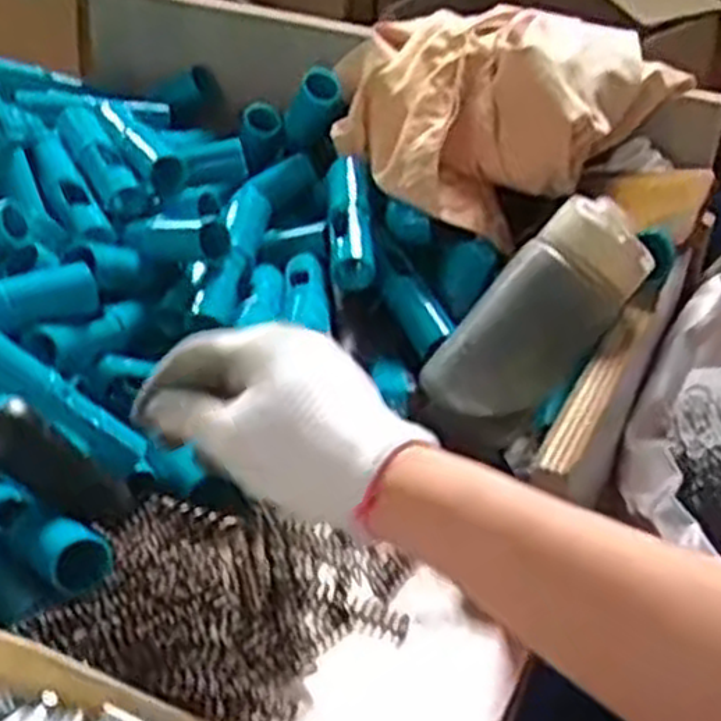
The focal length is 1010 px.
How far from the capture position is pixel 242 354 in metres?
0.43

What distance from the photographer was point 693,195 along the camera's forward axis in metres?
0.73

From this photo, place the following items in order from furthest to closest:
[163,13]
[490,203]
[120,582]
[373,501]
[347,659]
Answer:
[163,13], [490,203], [347,659], [120,582], [373,501]

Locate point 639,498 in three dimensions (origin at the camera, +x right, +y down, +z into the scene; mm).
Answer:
(191, 95, 676)

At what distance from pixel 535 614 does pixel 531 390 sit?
30.4 cm

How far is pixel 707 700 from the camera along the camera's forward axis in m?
0.35

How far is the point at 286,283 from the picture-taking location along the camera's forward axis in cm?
72.3

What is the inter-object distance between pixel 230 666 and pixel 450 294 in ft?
1.06

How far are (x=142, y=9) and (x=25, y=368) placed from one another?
543 mm

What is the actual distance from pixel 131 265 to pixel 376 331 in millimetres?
174

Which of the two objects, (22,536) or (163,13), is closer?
(22,536)

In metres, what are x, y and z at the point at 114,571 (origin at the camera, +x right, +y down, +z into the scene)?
(-0.126, 0.108, 0.523)

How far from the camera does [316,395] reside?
402 mm

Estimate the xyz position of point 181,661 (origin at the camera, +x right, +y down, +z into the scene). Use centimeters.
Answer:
(-8.8, 14.9, 50.0)

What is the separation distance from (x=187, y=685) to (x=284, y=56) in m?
0.67

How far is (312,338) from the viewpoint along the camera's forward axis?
1.441ft

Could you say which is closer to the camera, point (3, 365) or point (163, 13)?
point (3, 365)

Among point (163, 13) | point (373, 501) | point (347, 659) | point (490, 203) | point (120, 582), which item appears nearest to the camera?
point (373, 501)

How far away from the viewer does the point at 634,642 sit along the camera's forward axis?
14.10 inches

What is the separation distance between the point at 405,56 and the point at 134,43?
323 millimetres

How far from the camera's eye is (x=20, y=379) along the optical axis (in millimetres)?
548

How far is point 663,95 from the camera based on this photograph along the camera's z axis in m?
0.81
